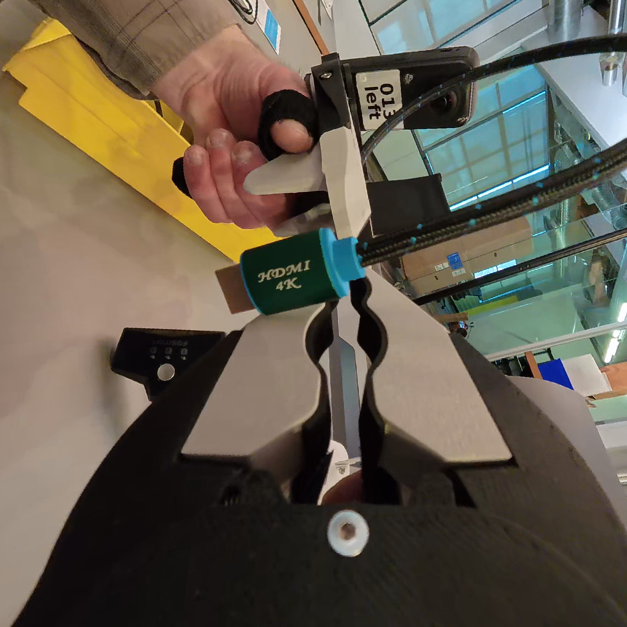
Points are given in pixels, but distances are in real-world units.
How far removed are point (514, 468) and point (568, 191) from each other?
6.6 centimetres

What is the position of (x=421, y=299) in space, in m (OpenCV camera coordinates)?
(0.676, -0.090, 2.001)

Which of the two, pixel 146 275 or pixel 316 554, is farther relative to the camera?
pixel 146 275

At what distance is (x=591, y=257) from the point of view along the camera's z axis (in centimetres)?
451.9

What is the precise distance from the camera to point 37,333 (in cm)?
27.9

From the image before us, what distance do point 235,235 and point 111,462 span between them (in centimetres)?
40.6

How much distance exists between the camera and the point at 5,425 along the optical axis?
0.249 meters

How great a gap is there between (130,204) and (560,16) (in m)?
5.368

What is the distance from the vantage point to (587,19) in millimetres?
3505

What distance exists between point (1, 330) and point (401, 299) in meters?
0.291

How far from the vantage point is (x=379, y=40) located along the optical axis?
431.1cm

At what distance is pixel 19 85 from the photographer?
325 millimetres

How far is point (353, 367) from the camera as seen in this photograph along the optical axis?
750mm

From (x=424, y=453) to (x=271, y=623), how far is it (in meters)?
0.035

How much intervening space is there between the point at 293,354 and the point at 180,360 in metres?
0.240

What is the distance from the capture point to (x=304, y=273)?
9.7cm

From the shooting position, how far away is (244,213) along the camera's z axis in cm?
22.2

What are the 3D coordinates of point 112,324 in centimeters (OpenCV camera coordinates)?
(-17.9, 0.9, 32.8)

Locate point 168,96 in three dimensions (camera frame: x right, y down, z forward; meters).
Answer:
(-0.096, -0.148, 0.235)
